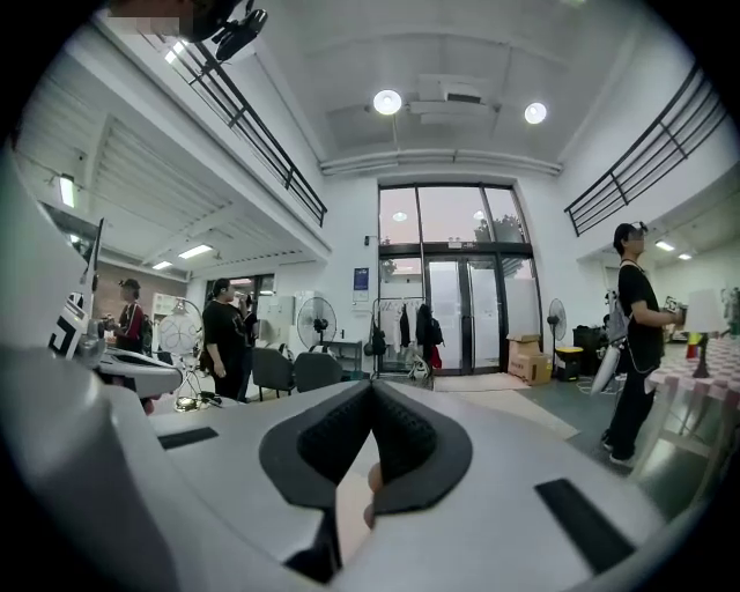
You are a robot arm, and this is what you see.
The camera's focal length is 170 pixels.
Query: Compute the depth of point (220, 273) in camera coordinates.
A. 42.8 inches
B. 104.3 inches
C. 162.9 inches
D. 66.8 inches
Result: C.
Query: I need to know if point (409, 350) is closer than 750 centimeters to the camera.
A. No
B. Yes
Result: B.
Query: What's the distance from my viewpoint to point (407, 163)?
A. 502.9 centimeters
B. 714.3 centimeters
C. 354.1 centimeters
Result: C.
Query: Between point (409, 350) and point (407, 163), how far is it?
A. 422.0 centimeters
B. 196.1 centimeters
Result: A.
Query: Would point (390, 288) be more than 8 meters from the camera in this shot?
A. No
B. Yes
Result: A.
